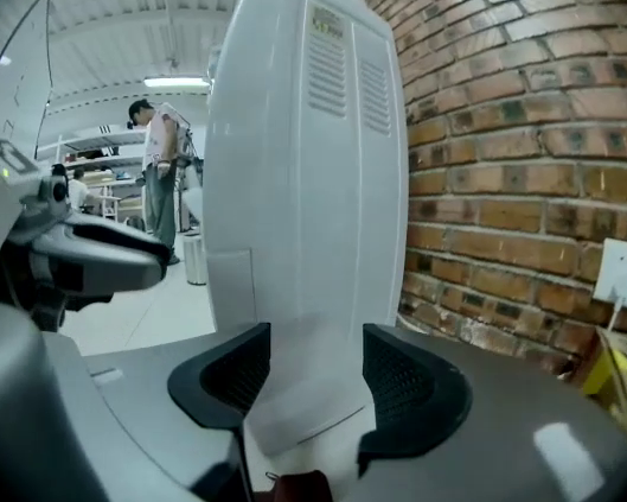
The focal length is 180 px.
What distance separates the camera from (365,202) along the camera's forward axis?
0.209 meters

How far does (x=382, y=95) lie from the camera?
19.5 cm

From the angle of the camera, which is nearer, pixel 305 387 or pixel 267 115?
pixel 267 115

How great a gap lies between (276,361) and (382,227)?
212 millimetres

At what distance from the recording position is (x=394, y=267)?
10.31 inches

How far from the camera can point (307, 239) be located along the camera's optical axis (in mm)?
179

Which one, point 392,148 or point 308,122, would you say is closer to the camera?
point 308,122

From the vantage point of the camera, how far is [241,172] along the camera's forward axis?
0.135 meters

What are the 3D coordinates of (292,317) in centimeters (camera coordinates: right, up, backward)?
(-2.3, -7.1, -18.7)

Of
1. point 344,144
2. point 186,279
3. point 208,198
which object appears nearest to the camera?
point 208,198

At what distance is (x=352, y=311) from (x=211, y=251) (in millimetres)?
186

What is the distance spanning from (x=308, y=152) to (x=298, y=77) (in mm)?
86

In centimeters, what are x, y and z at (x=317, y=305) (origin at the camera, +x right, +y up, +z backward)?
(0.4, -6.2, -20.0)

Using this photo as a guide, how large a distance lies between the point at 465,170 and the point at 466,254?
0.165 meters

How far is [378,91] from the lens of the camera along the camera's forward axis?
0.626 feet

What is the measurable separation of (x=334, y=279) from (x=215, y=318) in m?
0.132

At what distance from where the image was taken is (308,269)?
186 millimetres

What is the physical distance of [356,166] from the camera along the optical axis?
193mm

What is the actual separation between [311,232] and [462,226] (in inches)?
12.42

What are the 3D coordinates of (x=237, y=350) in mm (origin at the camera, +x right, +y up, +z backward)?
(-30, -40, -64)

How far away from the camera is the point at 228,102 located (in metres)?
0.115

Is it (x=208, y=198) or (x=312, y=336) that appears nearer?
(x=208, y=198)

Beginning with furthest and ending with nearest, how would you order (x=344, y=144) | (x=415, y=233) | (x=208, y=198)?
(x=415, y=233), (x=344, y=144), (x=208, y=198)
